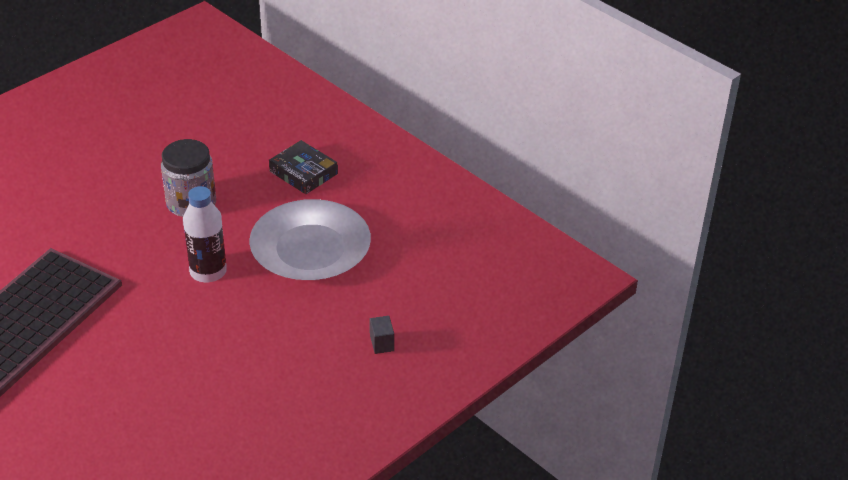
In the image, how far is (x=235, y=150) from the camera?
2.197 m

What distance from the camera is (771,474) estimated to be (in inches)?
105.33

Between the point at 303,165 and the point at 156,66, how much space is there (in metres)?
0.398

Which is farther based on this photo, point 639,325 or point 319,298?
point 639,325

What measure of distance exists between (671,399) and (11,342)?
1069 millimetres

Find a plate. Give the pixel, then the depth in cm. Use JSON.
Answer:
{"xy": [310, 239], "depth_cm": 203.9}

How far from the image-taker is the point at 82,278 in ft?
6.411

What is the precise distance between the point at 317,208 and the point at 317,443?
438 millimetres

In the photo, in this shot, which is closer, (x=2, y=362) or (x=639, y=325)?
(x=2, y=362)

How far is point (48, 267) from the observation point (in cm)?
196.5

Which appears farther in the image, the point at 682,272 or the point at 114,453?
the point at 682,272

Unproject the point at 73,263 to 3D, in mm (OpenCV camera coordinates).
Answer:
(-497, 33, 1972)

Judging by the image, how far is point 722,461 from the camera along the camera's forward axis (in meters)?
2.697

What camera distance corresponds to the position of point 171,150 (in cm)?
203.7

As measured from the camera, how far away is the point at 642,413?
7.747ft

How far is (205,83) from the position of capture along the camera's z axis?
7.643 ft

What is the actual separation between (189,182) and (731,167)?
173.6 centimetres

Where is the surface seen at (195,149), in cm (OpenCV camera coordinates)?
(-33.5, -13.3, 204.0)

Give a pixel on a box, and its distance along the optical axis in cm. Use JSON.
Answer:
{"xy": [303, 167], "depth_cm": 212.9}
